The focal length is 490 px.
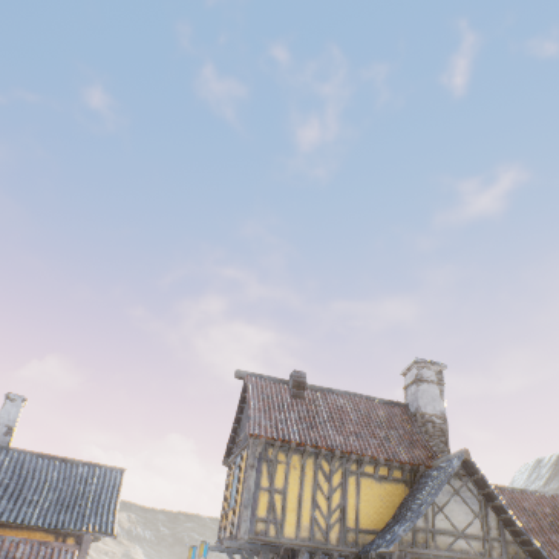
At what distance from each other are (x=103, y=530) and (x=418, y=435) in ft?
42.7

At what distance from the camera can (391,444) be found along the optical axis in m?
16.8

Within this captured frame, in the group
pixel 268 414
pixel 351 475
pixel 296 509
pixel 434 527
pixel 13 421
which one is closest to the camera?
pixel 434 527

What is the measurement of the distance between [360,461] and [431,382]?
5.57m

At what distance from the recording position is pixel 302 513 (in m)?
14.6

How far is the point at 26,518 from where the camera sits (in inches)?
706

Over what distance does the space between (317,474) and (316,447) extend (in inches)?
33.9

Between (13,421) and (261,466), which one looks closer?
(261,466)

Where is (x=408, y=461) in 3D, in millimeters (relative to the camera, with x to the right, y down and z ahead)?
(4414, 6451, 16035)

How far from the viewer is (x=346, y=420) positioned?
17.5 m

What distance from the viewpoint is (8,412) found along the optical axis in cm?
2166

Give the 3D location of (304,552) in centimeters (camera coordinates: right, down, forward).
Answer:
(77, 852, 1411)

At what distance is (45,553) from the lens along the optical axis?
591 inches

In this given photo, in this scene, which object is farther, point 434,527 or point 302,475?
point 302,475

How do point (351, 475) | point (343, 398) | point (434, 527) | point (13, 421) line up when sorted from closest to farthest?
point (434, 527), point (351, 475), point (343, 398), point (13, 421)

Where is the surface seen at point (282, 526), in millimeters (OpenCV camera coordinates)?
(114, 7708, 14172)

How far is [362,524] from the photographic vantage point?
586 inches

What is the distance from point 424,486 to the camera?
48.9ft

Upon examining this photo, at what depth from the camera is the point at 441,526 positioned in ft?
45.0

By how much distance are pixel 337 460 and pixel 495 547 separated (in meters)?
5.29

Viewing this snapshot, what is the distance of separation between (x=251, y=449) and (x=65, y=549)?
7.10 metres

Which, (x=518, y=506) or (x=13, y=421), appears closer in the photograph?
(x=518, y=506)

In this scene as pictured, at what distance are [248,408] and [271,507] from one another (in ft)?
11.4
